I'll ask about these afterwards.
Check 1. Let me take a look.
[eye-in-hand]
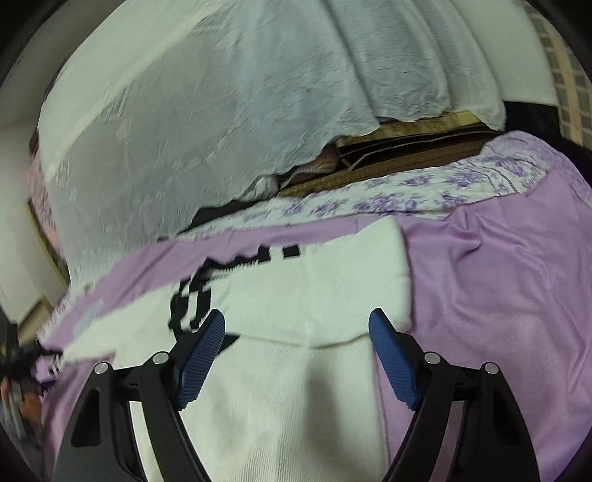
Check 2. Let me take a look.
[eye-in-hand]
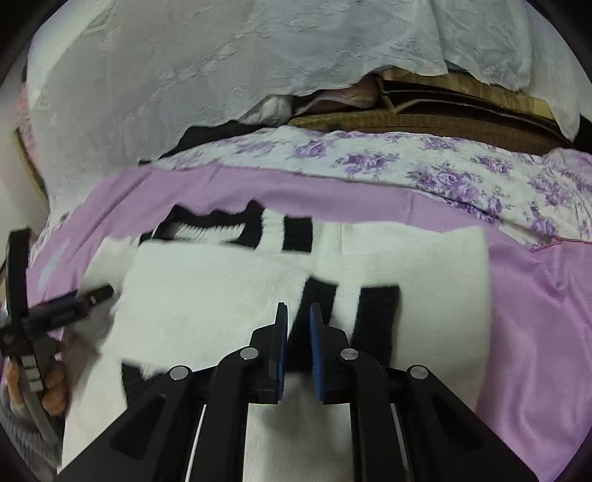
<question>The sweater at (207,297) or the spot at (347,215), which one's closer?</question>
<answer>The sweater at (207,297)</answer>
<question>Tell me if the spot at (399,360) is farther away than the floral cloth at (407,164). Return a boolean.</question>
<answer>False</answer>
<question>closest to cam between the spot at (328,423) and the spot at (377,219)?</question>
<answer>The spot at (328,423)</answer>
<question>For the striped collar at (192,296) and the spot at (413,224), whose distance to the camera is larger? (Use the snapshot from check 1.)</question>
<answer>The striped collar at (192,296)</answer>
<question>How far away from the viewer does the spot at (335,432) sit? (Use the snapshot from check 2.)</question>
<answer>8.9 cm</answer>
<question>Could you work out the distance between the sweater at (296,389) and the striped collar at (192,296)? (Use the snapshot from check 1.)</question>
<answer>22.4 cm</answer>
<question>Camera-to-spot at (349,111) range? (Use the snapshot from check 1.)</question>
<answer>42.6 cm</answer>
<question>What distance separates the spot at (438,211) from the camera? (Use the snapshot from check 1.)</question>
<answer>25.2 cm</answer>
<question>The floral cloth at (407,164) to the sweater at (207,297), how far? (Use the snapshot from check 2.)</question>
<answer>21.7 cm</answer>
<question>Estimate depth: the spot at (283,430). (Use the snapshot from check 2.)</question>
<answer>9.5 cm</answer>
